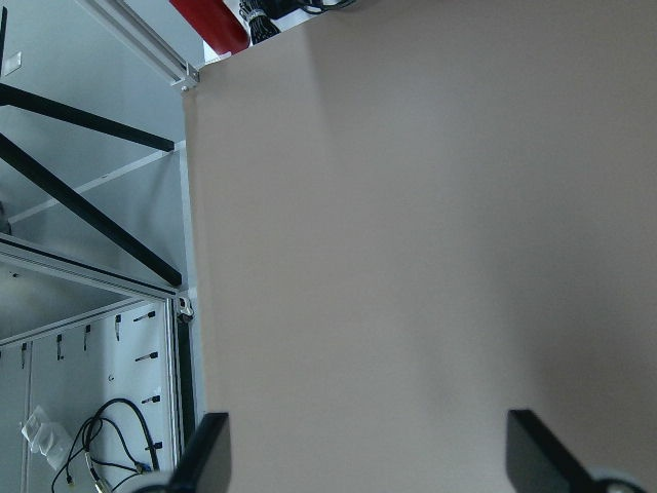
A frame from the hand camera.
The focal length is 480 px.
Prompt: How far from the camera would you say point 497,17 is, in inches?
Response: 22.1 in

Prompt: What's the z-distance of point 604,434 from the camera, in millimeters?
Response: 403 mm

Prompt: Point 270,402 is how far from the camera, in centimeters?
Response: 52.8 cm

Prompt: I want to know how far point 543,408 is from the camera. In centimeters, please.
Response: 42.8 cm

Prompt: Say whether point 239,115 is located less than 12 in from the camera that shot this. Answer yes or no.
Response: no

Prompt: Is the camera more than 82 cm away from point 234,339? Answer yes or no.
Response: no

